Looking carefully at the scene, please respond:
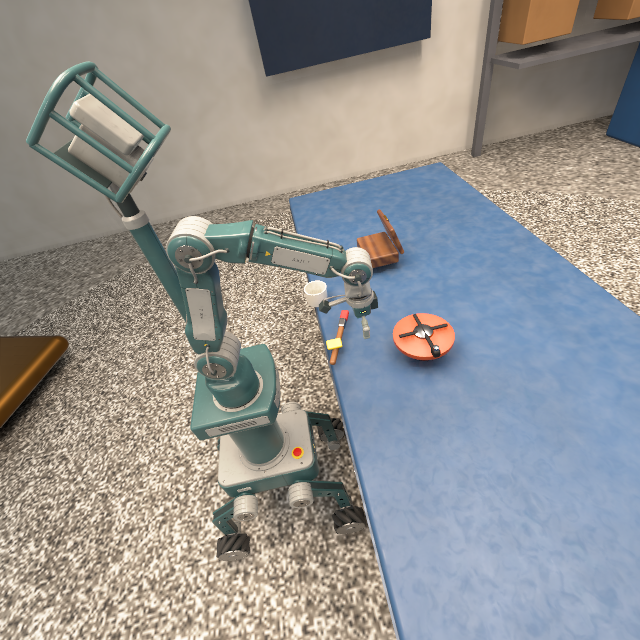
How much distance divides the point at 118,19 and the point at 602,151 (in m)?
4.811

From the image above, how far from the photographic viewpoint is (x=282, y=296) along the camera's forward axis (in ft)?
9.123

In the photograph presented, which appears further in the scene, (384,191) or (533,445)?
(384,191)

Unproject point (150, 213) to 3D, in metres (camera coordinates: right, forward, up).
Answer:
(-2.016, 4.116, 1.266)

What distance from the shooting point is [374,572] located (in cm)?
139.7

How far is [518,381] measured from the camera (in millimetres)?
957

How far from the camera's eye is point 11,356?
2386mm

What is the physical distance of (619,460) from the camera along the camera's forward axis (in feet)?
2.546

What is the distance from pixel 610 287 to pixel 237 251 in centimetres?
258.8

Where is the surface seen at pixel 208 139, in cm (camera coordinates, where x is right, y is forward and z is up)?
(-119.3, 370.3, 193.1)

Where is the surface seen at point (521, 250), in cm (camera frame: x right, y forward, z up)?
(79.1, 135.8, 27.3)

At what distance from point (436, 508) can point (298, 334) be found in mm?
1751

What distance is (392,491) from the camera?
2.654ft

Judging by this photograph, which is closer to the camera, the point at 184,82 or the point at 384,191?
the point at 384,191

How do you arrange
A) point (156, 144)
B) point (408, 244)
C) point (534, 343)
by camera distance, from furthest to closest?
point (408, 244)
point (534, 343)
point (156, 144)

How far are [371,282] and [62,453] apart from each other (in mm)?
2090

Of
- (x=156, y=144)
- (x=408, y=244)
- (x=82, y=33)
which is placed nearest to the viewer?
(x=156, y=144)

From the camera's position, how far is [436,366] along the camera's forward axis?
40.84 inches

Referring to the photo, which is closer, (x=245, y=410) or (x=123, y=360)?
(x=245, y=410)

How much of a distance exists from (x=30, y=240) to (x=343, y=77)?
4008 mm

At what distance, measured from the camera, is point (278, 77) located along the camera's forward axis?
11.306 feet

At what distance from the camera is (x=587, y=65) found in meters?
3.853

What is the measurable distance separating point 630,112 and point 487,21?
1.726 metres
